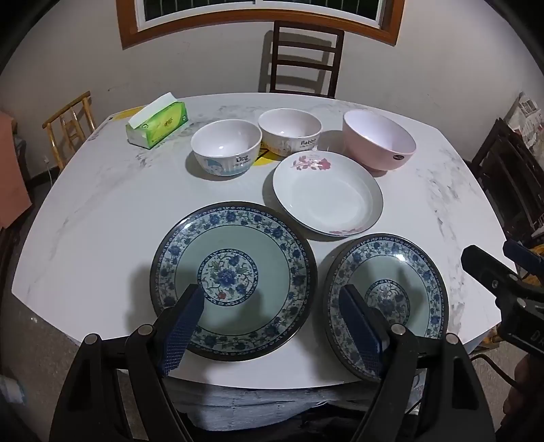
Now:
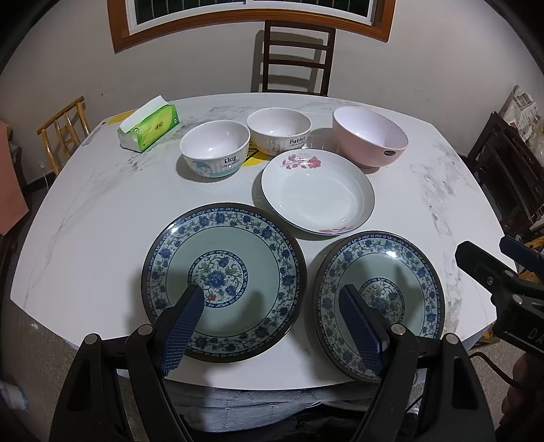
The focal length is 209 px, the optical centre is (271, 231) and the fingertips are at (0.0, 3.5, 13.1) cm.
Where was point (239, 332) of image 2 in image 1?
[248, 331]
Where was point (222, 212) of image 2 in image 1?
[233, 211]
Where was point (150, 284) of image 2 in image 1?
[158, 282]
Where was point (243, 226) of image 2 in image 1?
[254, 226]
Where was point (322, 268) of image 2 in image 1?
[332, 268]
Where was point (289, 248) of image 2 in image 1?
[299, 248]
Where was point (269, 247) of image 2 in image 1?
[279, 247]
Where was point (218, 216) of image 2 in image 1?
[228, 214]
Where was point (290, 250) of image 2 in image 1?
[300, 250]
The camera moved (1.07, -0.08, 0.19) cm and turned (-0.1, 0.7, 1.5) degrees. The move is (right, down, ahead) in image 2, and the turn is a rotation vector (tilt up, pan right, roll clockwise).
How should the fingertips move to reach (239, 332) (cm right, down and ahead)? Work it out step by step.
In image 1: (248, 331)
Lens distortion: small
With the camera's turn undone = (248, 331) rotated by (0.1, -0.7, -1.5) degrees = (248, 331)
Shift in x = 248 - 239 = 9 px, too small to triangulate
Depth ~ 20.5 cm
Right of the camera ~ -3.4 cm
Down from the camera ~ 10.9 cm
Offset = (right, down, depth) - fingertips = (-3.4, 10.9, 20.5) - (0.0, 3.5, 13.1) = (-3.4, 7.4, 7.4) cm
If I closed now, would that point be between the fingertips? no
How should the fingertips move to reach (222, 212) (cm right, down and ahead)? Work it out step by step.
In image 1: (233, 211)
Lens distortion: small
With the camera's turn undone = (233, 211) rotated by (0.1, -0.7, -1.5) degrees = (230, 212)
Shift in x = 230 - 222 = 8 px, too small to triangulate
Depth ~ 27.4 cm
Right of the camera = (x - centre x) * depth / focal length = (222 - 271) * 27.4 / 209 = -6.4 cm
Down from the camera = (y - centre y) * depth / focal length = (212 - 231) * 27.4 / 209 = -2.5 cm
Offset = (right, down, depth) - fingertips = (-6.4, -2.5, 27.4) - (0.0, 3.5, 13.1) = (-6.4, -6.0, 14.3) cm
If I closed now, would that point be between the fingertips? no
